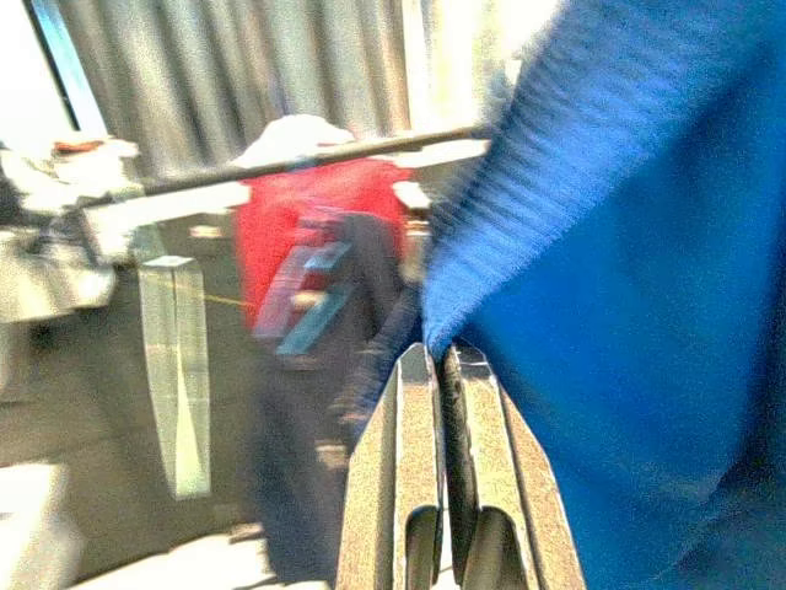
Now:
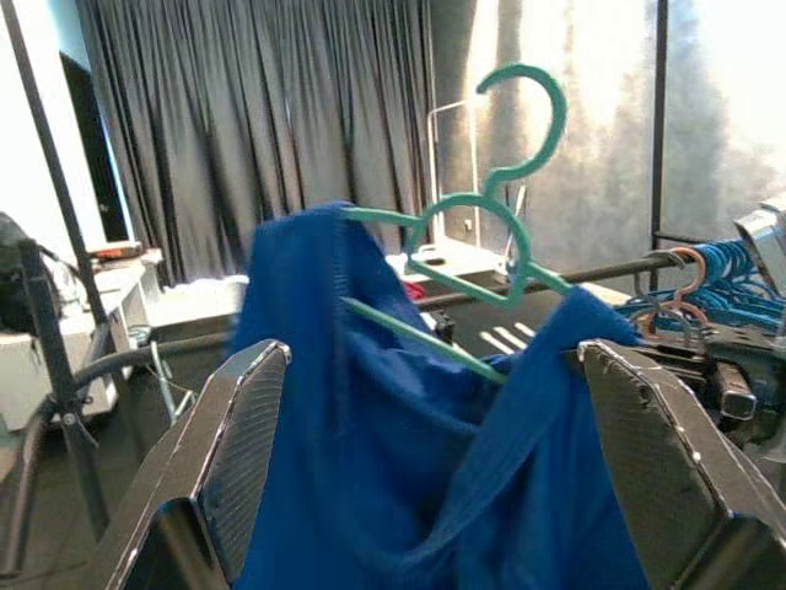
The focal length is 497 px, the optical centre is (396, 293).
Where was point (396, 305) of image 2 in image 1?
moved
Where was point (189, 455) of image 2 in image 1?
on the gripper
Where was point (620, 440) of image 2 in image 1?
on the gripper
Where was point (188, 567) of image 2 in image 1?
on the gripper
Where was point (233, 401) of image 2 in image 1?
on the gripper
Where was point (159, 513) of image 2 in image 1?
on the gripper
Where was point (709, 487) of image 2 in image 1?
on the gripper
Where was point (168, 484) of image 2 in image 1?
on the gripper
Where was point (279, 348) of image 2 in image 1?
on the gripper
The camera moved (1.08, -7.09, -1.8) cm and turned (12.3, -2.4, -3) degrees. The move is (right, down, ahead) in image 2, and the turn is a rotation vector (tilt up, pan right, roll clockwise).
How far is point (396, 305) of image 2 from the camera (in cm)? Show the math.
Same point in image 1: it moved, so can't triangulate
Depth ≈ 28.8 cm
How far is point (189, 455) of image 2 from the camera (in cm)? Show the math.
Same point in image 1: it moves with the camera, so can't triangulate
Depth ≈ 7.1 cm
